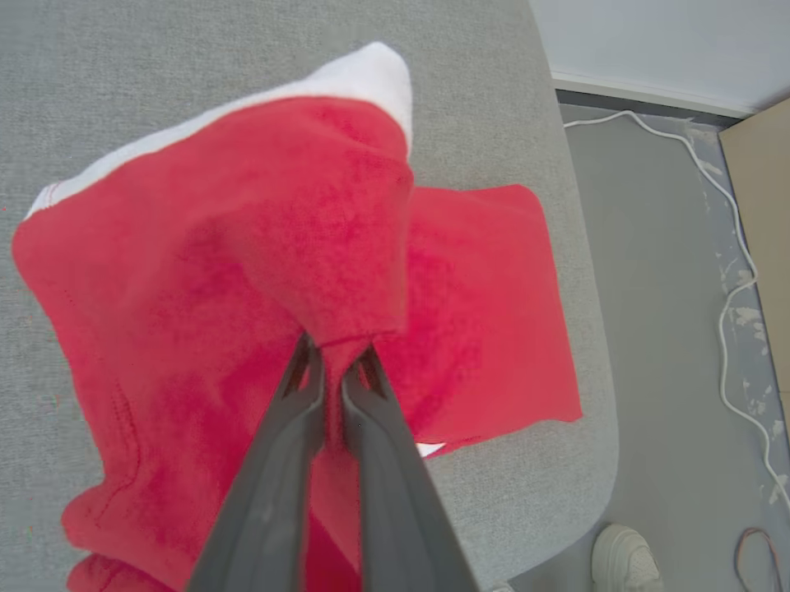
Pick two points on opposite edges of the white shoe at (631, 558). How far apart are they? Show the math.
Real size ≈ 8.9 cm
Opposite edges: (592, 558), (653, 558)
Apparent size = 653 - 592 = 61 px
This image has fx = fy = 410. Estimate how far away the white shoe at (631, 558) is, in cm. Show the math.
Distance = focal length · real size / apparent size = 410 · 8.9 / 61 = 59.8 cm
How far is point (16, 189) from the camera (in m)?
0.187
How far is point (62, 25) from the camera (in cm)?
20.6
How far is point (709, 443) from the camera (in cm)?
77.6
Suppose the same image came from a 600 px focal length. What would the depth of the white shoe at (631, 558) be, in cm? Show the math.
Distance = focal length · real size / apparent size = 600 · 8.9 / 61 = 87.5 cm
